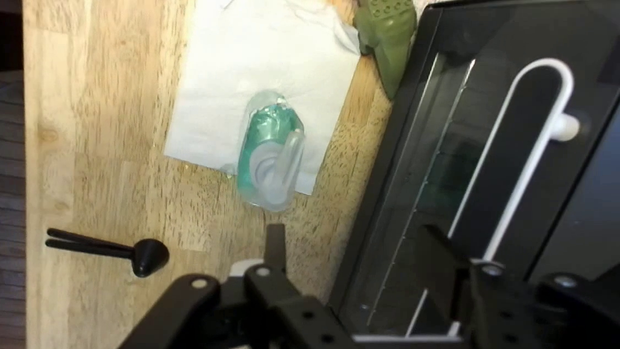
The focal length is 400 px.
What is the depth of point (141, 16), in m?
0.33
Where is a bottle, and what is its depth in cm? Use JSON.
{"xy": [267, 160], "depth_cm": 24.4}
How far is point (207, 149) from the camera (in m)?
0.37
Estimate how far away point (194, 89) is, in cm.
35.1
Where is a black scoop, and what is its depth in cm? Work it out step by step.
Pixel: (150, 255)
Edge pixels: (56, 248), (168, 260)
Size in pixels = sqrt((168 - 56)^2 + (260 - 248)^2) = 113 px
Actual size ≈ 10.8 cm
Distance from the camera = focal length * actual size / size in pixels = 400 * 10.8 / 113 = 38.2 cm
